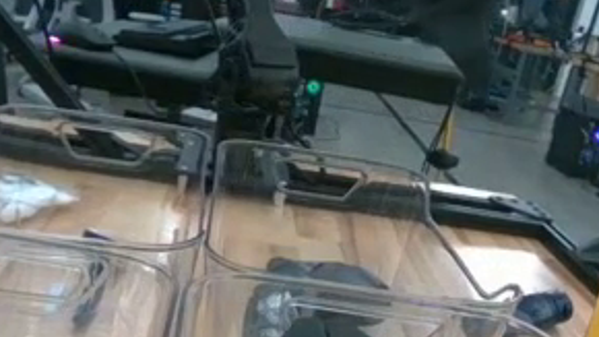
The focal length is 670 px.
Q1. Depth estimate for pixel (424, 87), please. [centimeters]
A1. 112.5

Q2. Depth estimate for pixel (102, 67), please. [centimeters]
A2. 110.5

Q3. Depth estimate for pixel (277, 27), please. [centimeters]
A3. 72.9

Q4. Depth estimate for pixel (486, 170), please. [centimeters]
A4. 480.6

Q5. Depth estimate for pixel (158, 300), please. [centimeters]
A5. 31.3

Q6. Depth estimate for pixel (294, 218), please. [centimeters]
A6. 70.8

